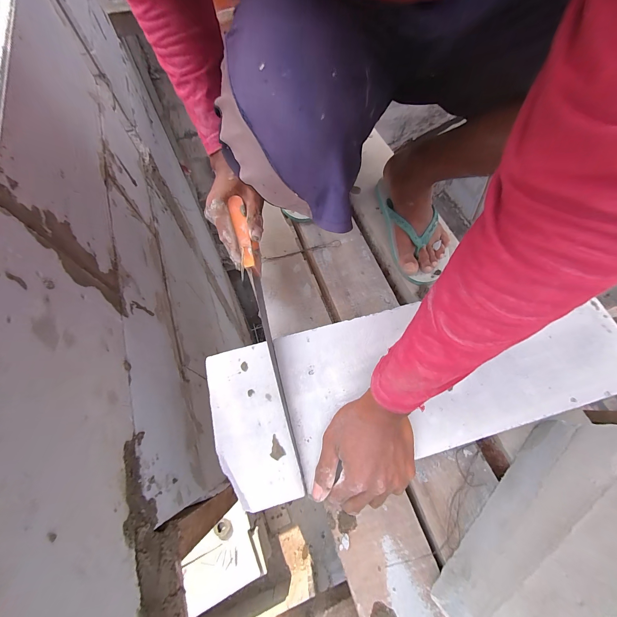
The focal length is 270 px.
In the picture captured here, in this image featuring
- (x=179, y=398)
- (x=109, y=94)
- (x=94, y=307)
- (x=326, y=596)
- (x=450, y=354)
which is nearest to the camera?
(x=450, y=354)

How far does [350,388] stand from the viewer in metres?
0.367

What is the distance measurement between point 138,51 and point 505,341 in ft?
7.104

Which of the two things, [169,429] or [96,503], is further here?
[169,429]

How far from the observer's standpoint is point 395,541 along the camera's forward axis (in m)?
0.362

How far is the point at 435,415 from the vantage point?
0.354 meters

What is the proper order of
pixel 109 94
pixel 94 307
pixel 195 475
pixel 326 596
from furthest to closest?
pixel 109 94 > pixel 195 475 > pixel 326 596 > pixel 94 307

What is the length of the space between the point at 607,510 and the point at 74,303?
55.9 cm

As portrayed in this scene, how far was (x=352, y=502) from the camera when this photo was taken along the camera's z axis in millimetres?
307

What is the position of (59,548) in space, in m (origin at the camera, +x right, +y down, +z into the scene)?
(-0.183, 0.177, 0.199)

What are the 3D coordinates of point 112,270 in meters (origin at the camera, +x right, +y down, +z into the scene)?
(-0.304, -0.060, 0.420)

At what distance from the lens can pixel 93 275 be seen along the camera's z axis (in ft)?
1.184

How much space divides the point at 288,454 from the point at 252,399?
0.082 metres

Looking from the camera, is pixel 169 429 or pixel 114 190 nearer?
pixel 169 429

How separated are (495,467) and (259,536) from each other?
5.405 feet

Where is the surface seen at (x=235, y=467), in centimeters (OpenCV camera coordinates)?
(-8.9, 19.3, 32.9)

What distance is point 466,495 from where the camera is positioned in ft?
1.244

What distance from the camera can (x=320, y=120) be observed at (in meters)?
0.197

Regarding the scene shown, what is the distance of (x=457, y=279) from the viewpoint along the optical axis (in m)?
0.229

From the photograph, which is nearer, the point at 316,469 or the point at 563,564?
the point at 563,564

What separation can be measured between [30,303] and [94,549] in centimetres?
22.0

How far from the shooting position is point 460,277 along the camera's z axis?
224 mm

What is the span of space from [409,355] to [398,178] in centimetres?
38.5
